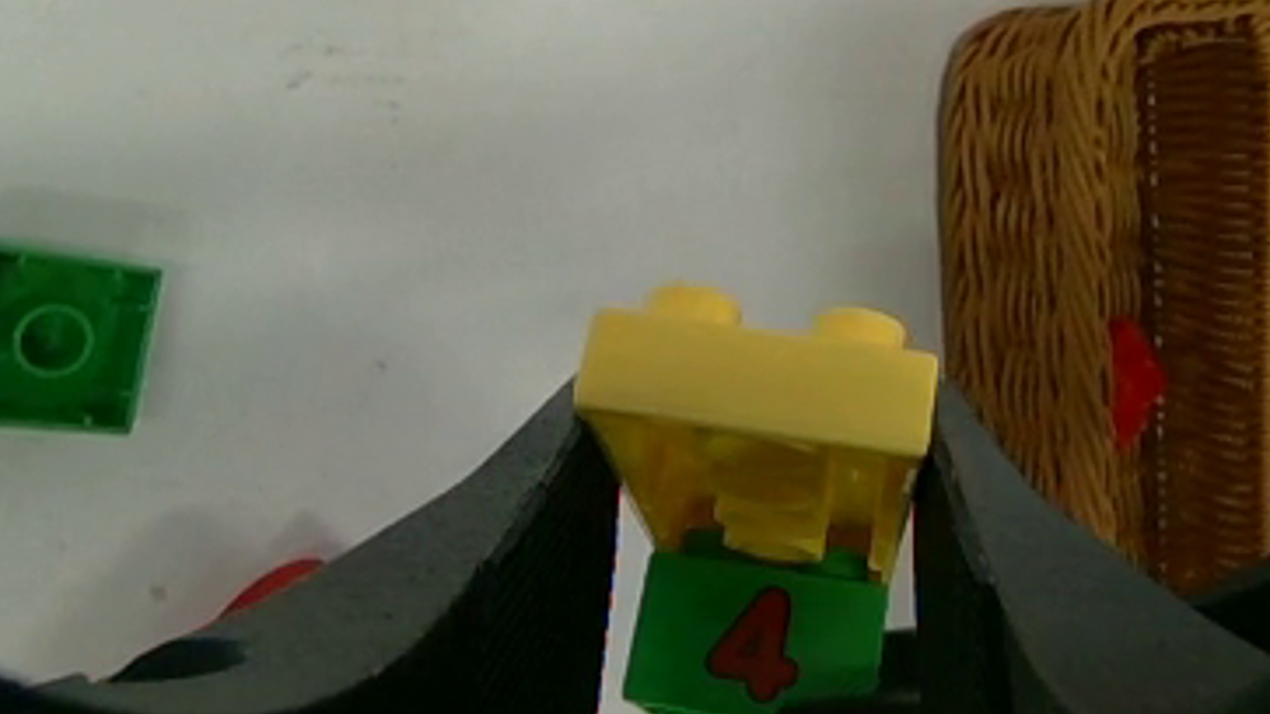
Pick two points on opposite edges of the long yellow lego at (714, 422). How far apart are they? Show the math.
True size ≈ 3.1 cm
Opposite edges: (578, 404), (921, 451)
Size in pixels = √((921 - 578)² + (451 - 404)²) = 346 px
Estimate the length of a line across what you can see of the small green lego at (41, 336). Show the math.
True size ≈ 3.0 cm
Opposite edges: (28, 423), (55, 254)
Size in pixels = √((55 - 28)² + (423 - 254)²) = 171 px
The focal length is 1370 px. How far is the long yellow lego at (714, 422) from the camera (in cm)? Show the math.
Depth = focal length · true size / size in pixels = 1370 · 3.1 / 346 = 12.3 cm
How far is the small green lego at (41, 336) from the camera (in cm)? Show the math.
Depth = focal length · true size / size in pixels = 1370 · 3.0 / 171 = 24.0 cm
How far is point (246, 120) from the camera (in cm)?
28.2
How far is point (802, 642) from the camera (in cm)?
17.0
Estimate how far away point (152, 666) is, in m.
0.074
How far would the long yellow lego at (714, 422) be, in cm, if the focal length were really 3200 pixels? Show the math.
Depth = focal length · true size / size in pixels = 3200 · 3.1 / 346 = 28.7 cm
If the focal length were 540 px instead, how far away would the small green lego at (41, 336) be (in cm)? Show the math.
Depth = focal length · true size / size in pixels = 540 · 3.0 / 171 = 9.5 cm
